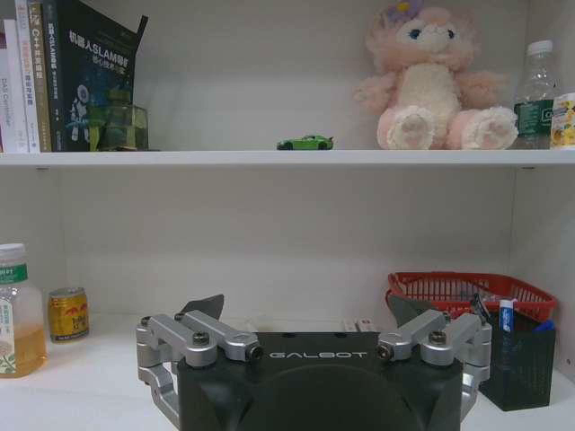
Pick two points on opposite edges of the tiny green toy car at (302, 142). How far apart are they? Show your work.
Real span ≈ 7.6 cm
Edges: (279, 142), (332, 142)
Span in pixels = 332 - 279 = 53 px
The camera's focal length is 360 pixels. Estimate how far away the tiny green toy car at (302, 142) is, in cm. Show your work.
Distance from the camera = focal length · real span / span in pixels = 360 · 7.6 / 53 = 51.6 cm
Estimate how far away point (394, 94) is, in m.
0.578
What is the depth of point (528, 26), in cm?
65.4
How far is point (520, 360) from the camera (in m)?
0.465
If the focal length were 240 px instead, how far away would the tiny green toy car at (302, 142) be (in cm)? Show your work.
Distance from the camera = focal length · real span / span in pixels = 240 · 7.6 / 53 = 34.4 cm
